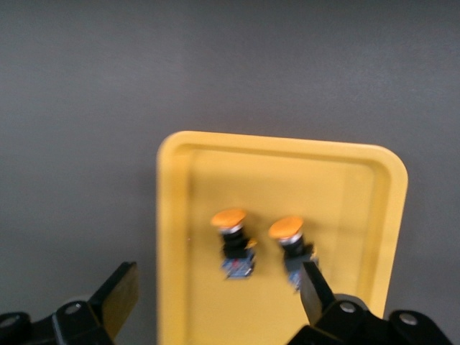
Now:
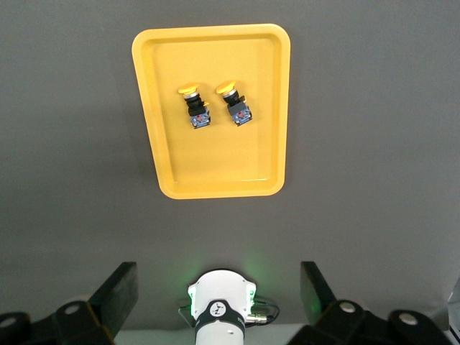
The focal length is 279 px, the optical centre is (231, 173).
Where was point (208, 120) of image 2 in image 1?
[249, 268]
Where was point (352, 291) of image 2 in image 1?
out of view
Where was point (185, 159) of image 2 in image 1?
[206, 314]
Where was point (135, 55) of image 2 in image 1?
[163, 159]
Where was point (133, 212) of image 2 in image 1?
out of view
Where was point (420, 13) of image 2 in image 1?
out of view
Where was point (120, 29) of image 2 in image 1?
[155, 126]
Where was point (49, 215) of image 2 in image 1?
hidden
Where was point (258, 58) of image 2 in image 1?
[345, 191]
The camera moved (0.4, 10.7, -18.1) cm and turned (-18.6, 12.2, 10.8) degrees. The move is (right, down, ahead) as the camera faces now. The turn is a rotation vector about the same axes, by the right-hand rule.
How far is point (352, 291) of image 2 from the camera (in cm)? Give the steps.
Match in image 1: out of view, so can't triangulate
Depth by eye ≈ 80.9 cm
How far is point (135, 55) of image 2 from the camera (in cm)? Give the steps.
Match in image 1: (163, 159)
Lens distortion: small
Without the rotation = (163, 159) rotated by (18.6, -12.2, -10.8) degrees = (77, 80)
Shift in x = 77 - 135 = -58 px
Pixels from centre = 77 - 231 = -154 px
Depth = (focal length × move right - pixels from centre × move ahead) / shift = (279 × 0.4 - (-154) × (-18.1)) / (-58) = (111.6 - 2787.4) / (-58) = -2675.8 / (-58) = 46.1 cm
